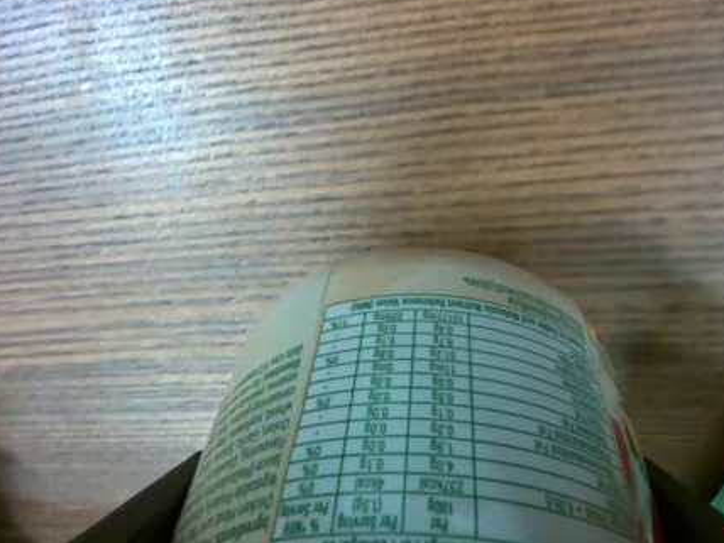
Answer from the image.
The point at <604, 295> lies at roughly 11.6 cm from the camera.
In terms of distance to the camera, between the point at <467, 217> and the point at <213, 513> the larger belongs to the point at <467, 217>.
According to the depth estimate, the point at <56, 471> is 16.6 cm from the camera.
